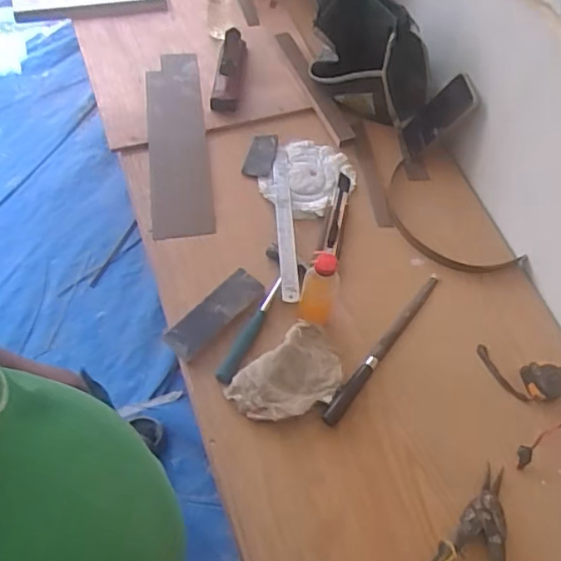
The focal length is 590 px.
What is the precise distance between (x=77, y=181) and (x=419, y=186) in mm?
1155

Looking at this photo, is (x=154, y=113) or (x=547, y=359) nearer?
(x=547, y=359)

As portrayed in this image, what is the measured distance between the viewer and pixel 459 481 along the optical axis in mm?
827

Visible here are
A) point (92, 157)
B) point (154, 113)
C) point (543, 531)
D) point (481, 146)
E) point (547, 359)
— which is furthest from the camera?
point (92, 157)

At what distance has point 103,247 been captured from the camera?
5.760ft

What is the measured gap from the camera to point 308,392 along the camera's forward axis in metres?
0.88

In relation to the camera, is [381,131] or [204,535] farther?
[204,535]

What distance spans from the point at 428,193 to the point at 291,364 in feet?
1.52

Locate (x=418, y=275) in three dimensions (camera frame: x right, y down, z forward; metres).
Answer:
(0.238, -0.009, 1.022)

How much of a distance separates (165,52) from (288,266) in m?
0.60

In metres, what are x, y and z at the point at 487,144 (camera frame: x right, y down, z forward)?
(0.372, -0.245, 1.063)

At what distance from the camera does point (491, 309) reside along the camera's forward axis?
3.209 ft

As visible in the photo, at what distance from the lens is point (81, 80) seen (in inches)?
82.38

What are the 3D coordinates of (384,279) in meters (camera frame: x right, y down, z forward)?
(0.177, -0.002, 1.013)

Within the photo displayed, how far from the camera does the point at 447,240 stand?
3.551 feet

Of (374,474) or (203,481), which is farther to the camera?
(203,481)

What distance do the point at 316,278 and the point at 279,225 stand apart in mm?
210

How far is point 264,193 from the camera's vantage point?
3.556 feet

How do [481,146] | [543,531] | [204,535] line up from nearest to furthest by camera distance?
[543,531] < [481,146] < [204,535]

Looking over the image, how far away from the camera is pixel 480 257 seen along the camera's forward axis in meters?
1.05

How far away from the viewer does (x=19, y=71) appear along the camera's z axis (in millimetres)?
2078

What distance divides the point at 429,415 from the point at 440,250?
1.083 feet

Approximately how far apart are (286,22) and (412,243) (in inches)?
23.78
